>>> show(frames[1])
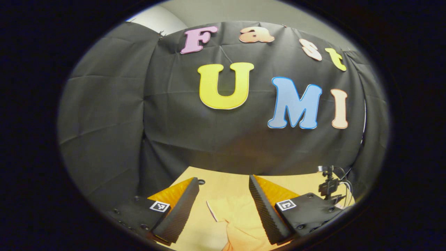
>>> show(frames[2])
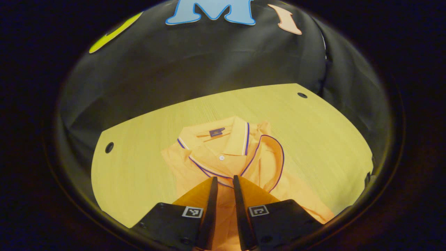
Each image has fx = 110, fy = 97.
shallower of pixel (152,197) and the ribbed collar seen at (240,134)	pixel (152,197)
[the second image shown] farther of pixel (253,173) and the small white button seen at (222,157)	small white button seen at (222,157)
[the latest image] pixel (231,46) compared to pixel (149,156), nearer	pixel (149,156)
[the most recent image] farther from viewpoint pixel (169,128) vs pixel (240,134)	pixel (169,128)
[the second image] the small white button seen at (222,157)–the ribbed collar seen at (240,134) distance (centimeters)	8
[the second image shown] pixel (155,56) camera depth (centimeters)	25
